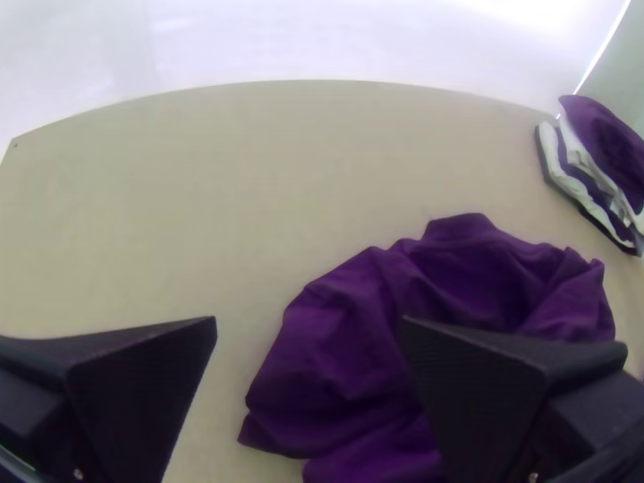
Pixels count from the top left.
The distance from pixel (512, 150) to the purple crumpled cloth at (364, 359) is 19 inches.
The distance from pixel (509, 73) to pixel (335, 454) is 35 inches.
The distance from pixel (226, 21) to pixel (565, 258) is 21 inches.
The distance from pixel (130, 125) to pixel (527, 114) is 31 inches.
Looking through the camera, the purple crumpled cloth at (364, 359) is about 7 inches away.
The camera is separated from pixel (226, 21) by 15 inches.
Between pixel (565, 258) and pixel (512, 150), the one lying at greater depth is pixel (512, 150).
